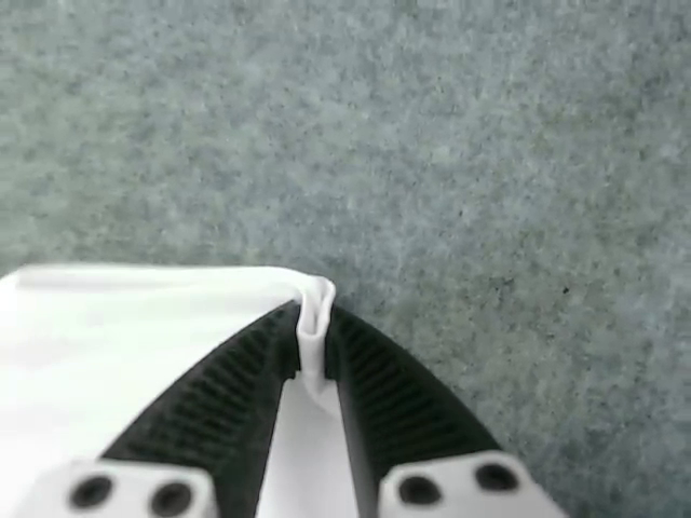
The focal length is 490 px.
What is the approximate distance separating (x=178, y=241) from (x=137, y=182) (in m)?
0.018

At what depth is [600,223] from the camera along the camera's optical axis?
135 millimetres

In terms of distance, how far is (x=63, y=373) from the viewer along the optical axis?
0.121 meters

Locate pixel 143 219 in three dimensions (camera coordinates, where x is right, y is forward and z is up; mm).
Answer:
(-50, 126, 9)

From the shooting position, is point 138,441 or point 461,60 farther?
point 461,60

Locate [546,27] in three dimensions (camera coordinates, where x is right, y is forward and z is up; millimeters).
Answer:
(57, 135, 62)

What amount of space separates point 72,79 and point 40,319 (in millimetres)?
61

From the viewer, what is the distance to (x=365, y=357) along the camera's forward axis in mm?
107

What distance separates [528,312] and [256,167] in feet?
0.270

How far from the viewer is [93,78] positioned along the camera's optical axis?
0.413ft

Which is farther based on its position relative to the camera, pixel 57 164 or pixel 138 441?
pixel 57 164

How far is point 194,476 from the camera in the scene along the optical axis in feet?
0.241

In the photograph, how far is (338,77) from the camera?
5.14 inches

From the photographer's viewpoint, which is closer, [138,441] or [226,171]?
[138,441]

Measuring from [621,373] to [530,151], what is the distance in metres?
0.066

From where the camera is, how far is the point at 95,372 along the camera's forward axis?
0.121 metres

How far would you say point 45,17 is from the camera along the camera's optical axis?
4.94 inches

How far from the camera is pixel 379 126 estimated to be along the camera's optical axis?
131 millimetres

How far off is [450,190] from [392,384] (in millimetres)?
58

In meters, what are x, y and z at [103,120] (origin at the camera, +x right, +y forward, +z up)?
(-0.061, 0.126, 0.034)

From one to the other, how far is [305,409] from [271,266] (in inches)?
1.48
